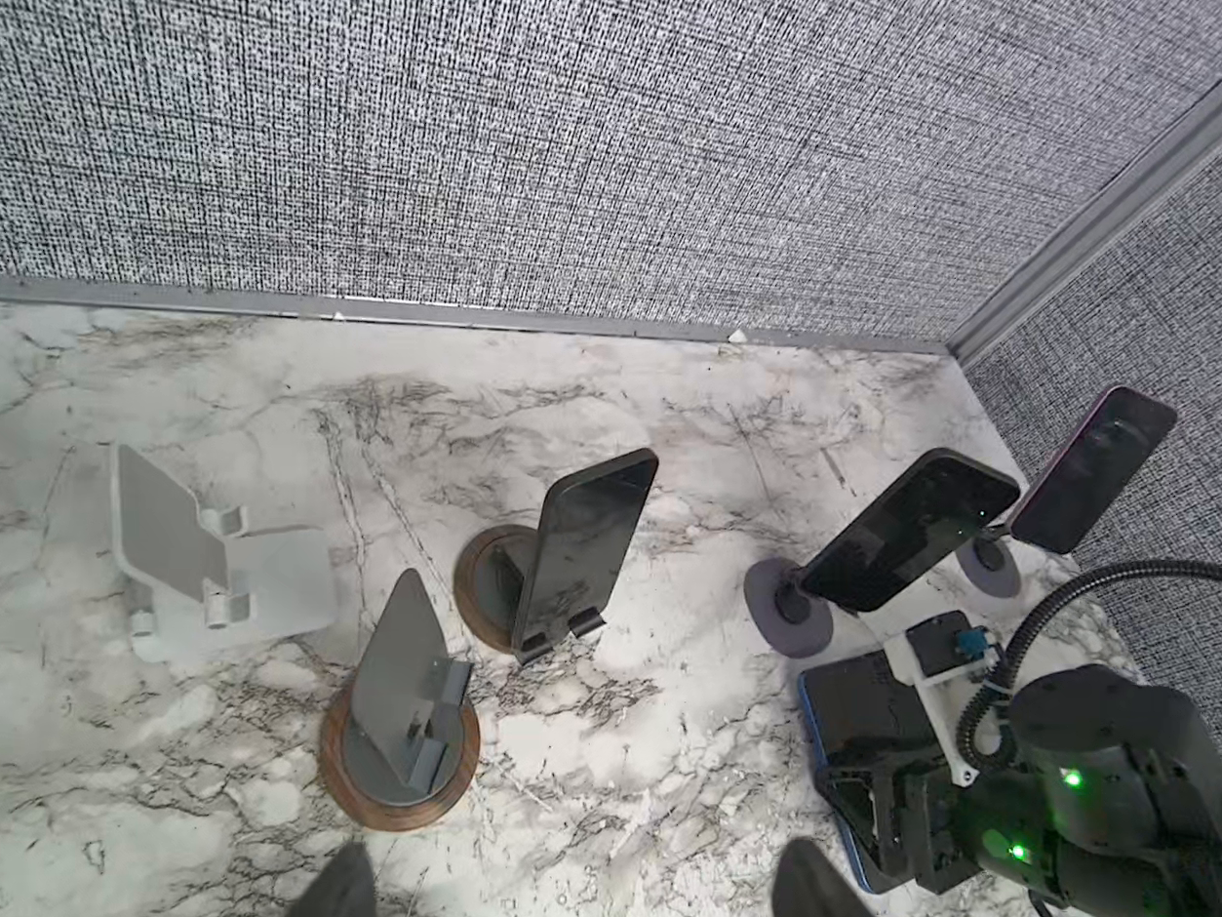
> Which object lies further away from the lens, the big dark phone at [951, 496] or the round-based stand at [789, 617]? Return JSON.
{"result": "round-based stand"}
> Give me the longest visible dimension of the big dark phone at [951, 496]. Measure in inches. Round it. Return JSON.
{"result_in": 6}
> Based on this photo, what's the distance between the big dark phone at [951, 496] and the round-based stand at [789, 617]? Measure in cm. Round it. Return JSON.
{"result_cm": 17}
